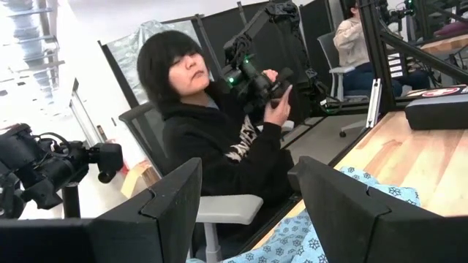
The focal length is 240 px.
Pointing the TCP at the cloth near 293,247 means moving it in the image down.
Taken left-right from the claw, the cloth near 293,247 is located 6cm right.
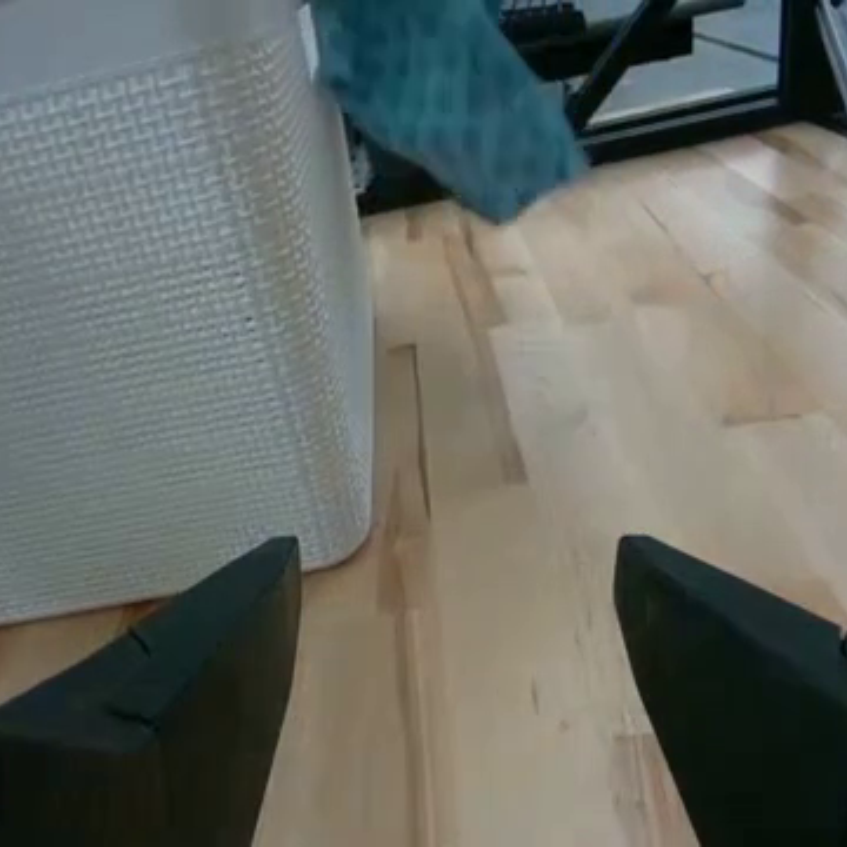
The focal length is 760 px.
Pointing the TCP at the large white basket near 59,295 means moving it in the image up.
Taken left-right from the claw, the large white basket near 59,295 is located 12cm left.
